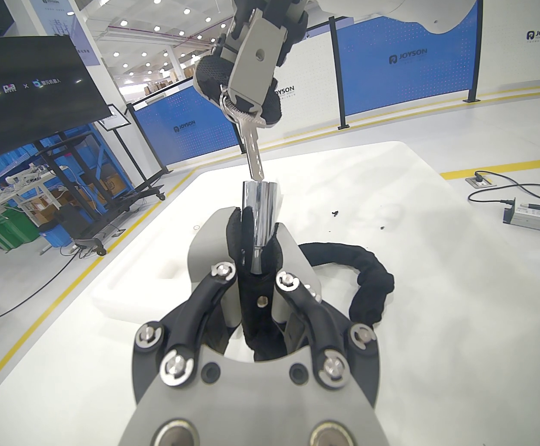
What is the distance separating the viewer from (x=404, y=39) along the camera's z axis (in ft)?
7.123

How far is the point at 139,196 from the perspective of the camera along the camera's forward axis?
7.805 feet

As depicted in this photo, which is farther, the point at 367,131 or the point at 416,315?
the point at 367,131

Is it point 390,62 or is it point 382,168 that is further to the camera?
point 390,62

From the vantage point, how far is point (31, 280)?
1.697 metres

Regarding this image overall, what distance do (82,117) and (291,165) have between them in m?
2.419

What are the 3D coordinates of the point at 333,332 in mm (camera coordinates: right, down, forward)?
(21, 36, 68)

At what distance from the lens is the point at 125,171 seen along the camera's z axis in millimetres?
2816

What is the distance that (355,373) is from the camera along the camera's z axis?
62 mm

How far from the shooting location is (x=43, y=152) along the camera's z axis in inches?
59.81

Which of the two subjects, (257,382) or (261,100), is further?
(261,100)

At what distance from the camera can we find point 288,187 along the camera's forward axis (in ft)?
1.523

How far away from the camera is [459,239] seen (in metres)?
0.246

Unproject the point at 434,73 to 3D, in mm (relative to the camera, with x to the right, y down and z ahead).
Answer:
(1866, -1698, 2307)

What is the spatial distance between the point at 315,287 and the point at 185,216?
1.135 ft

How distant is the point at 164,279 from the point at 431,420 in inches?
10.86

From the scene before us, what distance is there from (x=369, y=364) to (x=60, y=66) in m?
2.903

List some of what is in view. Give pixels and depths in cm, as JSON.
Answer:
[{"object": "lock", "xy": [260, 208], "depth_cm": 10.8}, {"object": "key", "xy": [254, 156], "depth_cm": 12.0}]
